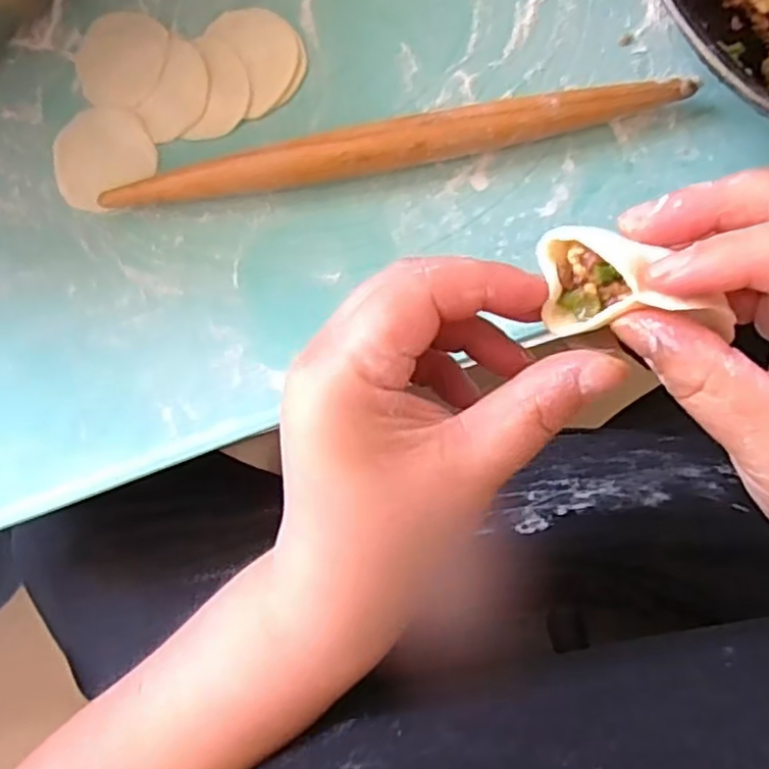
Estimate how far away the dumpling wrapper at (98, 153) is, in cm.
39.6
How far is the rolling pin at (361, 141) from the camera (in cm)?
36.7
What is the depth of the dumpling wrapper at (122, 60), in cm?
39.8
